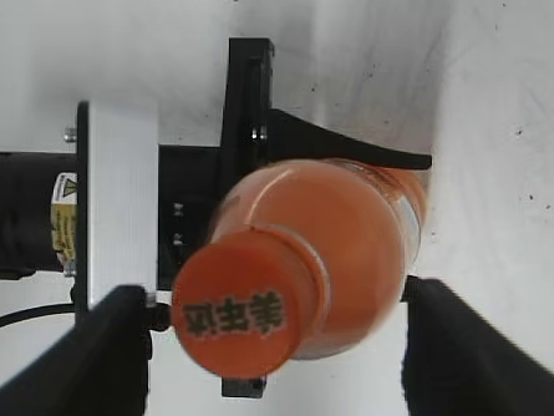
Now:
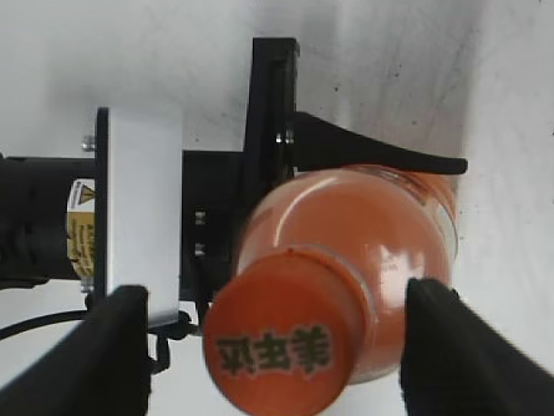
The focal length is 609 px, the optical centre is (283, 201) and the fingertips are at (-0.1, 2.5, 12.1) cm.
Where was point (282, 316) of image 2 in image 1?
[241, 284]
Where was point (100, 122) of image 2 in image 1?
[80, 115]
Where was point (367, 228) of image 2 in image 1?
[329, 213]
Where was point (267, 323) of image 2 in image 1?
[228, 290]
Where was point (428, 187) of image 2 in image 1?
[396, 182]
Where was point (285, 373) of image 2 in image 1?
[244, 333]
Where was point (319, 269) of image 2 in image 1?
[277, 244]
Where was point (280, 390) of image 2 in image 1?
[239, 349]
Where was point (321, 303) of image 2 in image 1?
[276, 271]
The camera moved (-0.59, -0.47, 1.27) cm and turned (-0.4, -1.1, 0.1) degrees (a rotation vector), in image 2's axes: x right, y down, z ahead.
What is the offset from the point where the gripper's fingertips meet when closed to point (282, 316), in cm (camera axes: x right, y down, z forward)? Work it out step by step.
Match in image 1: (241, 284)
Lens distortion: small
Corrected for the turn = (241, 284) rotated by (0.4, 1.1, -0.1) degrees = (253, 280)
Shift in y = 280 - 316 = -36 px
Pixels from centre = 280 - 201 = 79 px
Depth = (focal length × move down - pixels from centre × move ahead) / shift = (609 × (-0.47) - 79 × 1.27) / (-36) = (-286.23 - 100.33) / (-36) = -386.56 / (-36) = 10.7 cm
Right of the camera = (x - centre x) × depth / focal length = (282 - 283) × 10.7 / 609 = 0.0 cm
Down from the camera = (y - centre y) × depth / focal length = (316 - 201) × 10.7 / 609 = 2.0 cm
Offset = (right, down, depth) - fingertips = (0.0, 2.0, 10.7) - (-0.1, 2.5, 12.1) = (0.1, -0.5, -1.4) cm
Is that point where the fingertips would close? maybe
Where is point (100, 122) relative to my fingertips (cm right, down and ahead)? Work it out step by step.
Match in image 1: (80, 115)
Lens distortion: small
Corrected for the turn = (80, 115) rotated by (0.4, 1.1, -0.1) degrees = (93, 112)
Shift in y = 112 - 122 = -10 px
Pixels from centre = 112 - 201 = -89 px
Depth = (focal length × move down - pixels from centre × move ahead) / shift = (609 × (-0.47) - (-89) × 1.27) / (-10) = (-286.23 - (-113.03)) / (-10) = -173.2 / (-10) = 17.3 cm
Right of the camera = (x - centre x) × depth / focal length = (100 - 283) × 17.3 / 609 = -5.2 cm
Down from the camera = (y - centre y) × depth / focal length = (122 - 201) × 17.3 / 609 = -2.2 cm
Offset = (right, down, depth) - fingertips = (-5.2, -2.2, 17.3) - (-0.1, 2.5, 12.1) = (-5.1, -4.7, 5.2) cm
Is that point where the fingertips would close? no
